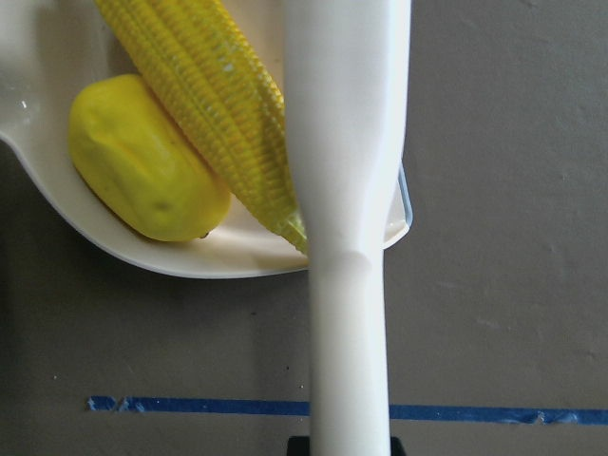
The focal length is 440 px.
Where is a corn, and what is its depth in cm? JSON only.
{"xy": [186, 47], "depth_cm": 18.6}
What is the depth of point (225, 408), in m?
0.285
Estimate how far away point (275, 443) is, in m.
0.285
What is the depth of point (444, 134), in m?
0.244
